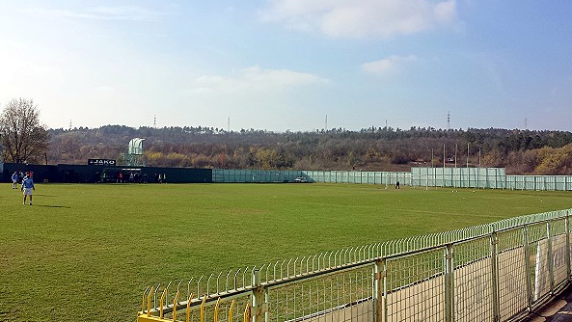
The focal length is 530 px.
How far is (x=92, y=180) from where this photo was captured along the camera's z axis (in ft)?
223

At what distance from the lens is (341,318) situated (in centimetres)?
478

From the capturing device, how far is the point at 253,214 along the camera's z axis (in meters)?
25.0

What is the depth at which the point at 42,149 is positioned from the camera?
76.8 meters

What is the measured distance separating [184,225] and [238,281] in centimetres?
1038

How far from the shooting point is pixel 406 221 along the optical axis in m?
23.1

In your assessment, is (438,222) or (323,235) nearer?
(323,235)

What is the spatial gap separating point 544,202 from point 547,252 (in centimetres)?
3560

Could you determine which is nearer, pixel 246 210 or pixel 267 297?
pixel 267 297

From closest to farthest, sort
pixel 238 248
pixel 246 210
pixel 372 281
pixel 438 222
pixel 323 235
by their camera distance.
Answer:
1. pixel 372 281
2. pixel 238 248
3. pixel 323 235
4. pixel 438 222
5. pixel 246 210

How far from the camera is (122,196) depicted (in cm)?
3852

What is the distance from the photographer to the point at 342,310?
4.82 meters

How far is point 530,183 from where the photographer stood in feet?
248

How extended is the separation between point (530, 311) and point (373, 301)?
14.5ft

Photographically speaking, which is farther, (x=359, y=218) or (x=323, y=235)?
(x=359, y=218)

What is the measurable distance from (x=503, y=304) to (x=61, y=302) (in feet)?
21.8

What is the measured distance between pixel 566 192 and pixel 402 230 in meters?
57.6

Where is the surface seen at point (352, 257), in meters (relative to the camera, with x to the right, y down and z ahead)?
(1.55, 2.26, 12.29)

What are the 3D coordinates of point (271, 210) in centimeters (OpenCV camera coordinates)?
(-76, 260, 2763)

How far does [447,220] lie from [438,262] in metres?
17.8

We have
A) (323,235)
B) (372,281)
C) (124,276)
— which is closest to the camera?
(372,281)

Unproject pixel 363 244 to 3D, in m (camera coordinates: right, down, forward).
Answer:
(2.24, 2.42, 15.29)

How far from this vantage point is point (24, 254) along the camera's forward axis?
12.4 m
